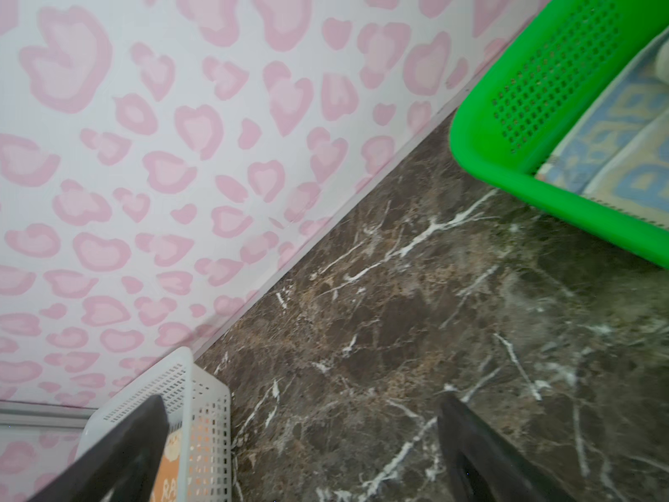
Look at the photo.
Query: If this photo were printed as a transparency, would the white basket at pixel 174,379 appear on the right or left when viewed face-up?
Result: left
Query: After mirroring the image top-to-bottom, is the white basket at pixel 174,379 on the left or right side?
Result: left
